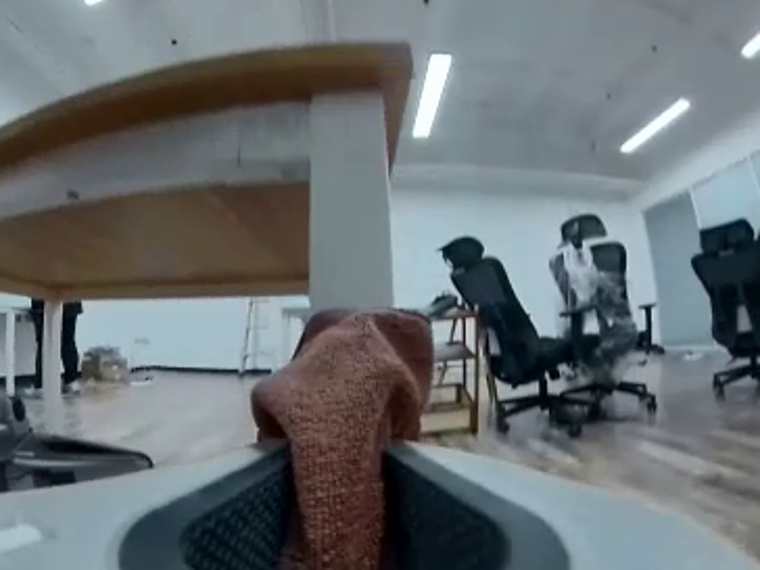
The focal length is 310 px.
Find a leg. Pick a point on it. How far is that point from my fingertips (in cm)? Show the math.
Where the fingertips would meet: at (329, 432), depth ~ 10.7 cm
Leg: at (351, 216), depth ~ 19.1 cm
Ahead = object depth - fingertip depth = 19.1 - 10.7 = 8.4 cm
Right of the fingertips ~ 0.9 cm
Down from the fingertips ~ -9.5 cm
Straight-line distance = sqrt(ahead**2 + right**2 + down**2) = sqrt(8.4**2 + 0.9**2 + (-9.5)**2) = 12.7 cm
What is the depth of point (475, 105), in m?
3.978
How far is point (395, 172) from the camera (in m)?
4.193
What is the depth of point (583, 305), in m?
1.510
